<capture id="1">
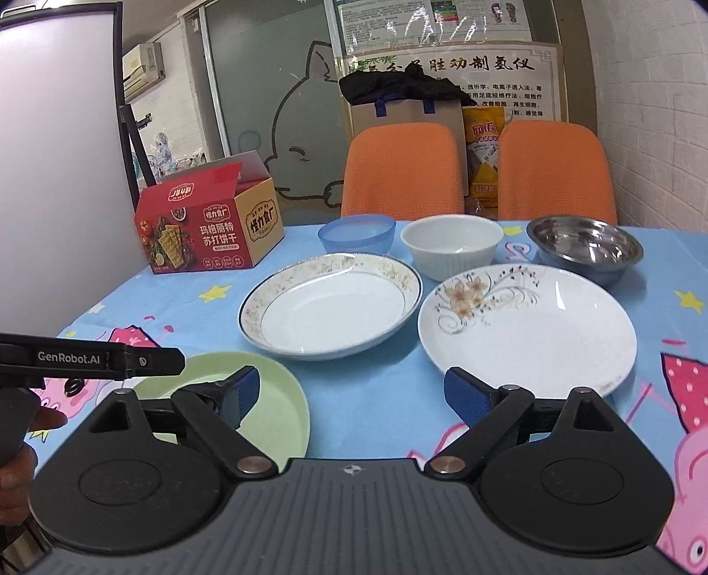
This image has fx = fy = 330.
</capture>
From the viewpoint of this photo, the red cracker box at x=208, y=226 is 452 millimeters away.
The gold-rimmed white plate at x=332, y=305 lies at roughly 346 millimeters from the camera.
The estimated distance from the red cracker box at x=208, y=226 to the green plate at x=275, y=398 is 321 millimeters.
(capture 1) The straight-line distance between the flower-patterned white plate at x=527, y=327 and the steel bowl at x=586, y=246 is 168 millimeters.
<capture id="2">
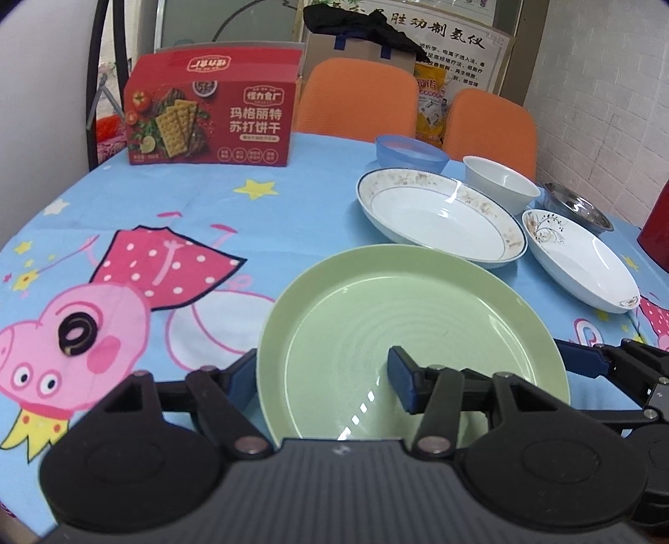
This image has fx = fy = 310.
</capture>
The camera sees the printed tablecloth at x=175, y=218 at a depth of 253 millimeters.
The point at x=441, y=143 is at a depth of 1235 millimeters.
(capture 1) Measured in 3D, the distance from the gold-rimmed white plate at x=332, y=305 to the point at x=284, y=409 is 142 millimeters.
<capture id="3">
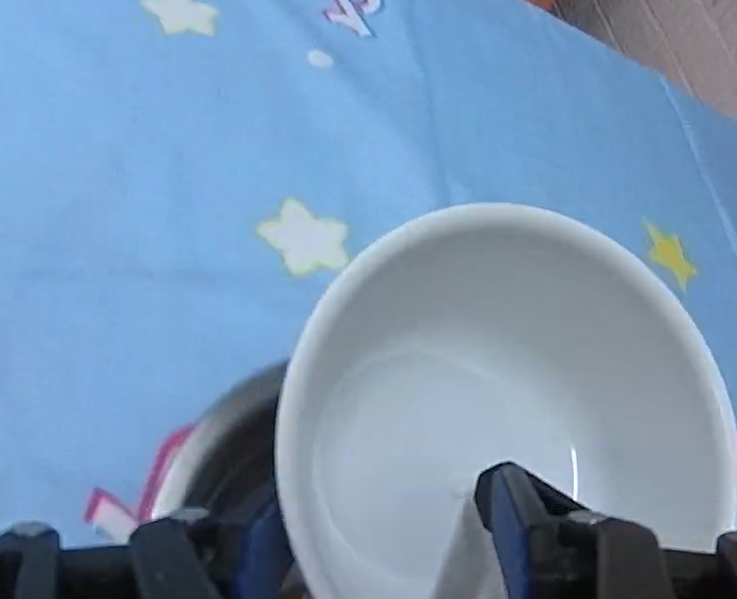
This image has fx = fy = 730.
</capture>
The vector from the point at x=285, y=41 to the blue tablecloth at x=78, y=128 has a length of 131 millimeters.
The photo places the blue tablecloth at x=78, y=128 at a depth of 260 millimeters.
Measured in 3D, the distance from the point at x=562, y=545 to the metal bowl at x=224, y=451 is 97 millimeters.
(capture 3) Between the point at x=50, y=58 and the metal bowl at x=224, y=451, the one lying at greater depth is the point at x=50, y=58.
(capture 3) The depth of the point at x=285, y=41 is 350 millimeters.
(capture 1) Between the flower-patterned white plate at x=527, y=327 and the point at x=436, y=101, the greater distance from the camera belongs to the point at x=436, y=101.
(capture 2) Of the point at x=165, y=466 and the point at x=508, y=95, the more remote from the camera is the point at x=508, y=95.
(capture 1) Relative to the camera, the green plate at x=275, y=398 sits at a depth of 233 millimeters.
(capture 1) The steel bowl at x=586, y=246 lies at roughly 327 millimeters from the camera.
